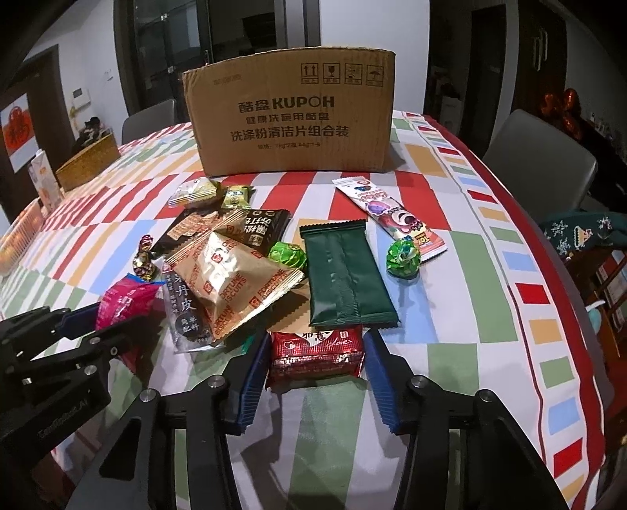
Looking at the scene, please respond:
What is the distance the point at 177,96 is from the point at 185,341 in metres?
1.993

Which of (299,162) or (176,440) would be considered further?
(299,162)

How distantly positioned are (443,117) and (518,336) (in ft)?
11.776

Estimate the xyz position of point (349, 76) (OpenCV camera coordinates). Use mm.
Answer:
(32, -190, 180)

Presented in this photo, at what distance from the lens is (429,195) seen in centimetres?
23.8

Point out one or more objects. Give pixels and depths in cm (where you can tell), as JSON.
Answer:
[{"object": "green lollipop", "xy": [401, 257], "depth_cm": 15.0}, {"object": "cardboard box", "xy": [290, 118], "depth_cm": 22.0}, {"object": "long pink snack strip", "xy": [392, 216], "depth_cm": 19.3}, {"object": "tan fortune biscuit bag", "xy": [231, 275], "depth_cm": 12.8}, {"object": "dark green packet", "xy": [345, 275], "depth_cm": 15.6}, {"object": "wicker basket", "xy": [86, 165]}]

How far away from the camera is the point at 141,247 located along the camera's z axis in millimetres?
177

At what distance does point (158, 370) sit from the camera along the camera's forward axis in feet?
0.398

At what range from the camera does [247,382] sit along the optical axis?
7.4cm

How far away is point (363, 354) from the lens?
111mm

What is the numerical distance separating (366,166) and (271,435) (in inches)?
10.79

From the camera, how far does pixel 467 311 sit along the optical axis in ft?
0.470

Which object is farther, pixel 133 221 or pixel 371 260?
pixel 133 221

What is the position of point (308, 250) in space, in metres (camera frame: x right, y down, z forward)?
(-0.006, -0.014, 0.173)

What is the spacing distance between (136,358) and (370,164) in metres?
0.295

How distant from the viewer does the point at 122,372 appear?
0.382 ft

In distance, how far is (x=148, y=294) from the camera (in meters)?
0.132

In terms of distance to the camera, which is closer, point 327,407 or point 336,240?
point 327,407
